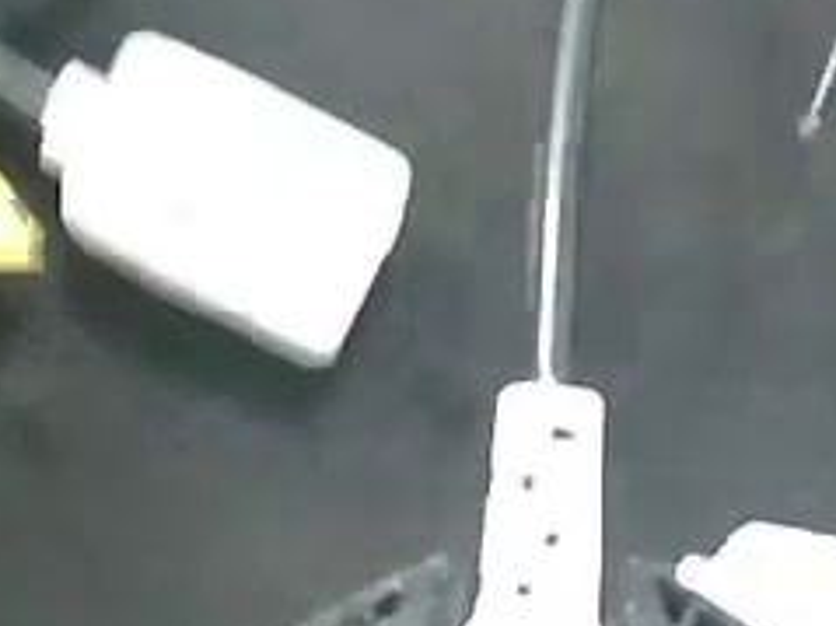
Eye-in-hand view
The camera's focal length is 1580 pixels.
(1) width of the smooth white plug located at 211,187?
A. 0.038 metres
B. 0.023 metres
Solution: A
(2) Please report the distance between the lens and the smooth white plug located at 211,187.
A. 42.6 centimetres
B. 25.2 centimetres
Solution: B
